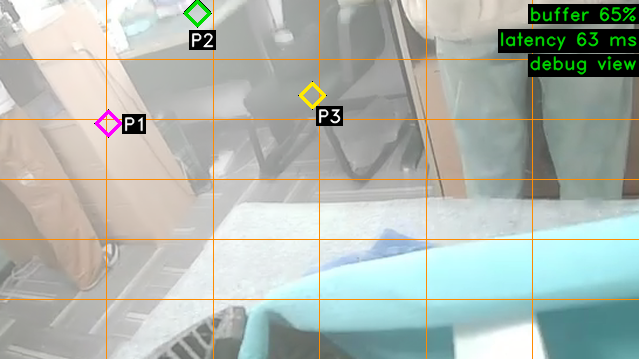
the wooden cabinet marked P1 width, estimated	0.39 m
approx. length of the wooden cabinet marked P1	0.95 m
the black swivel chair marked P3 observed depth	1.94 m
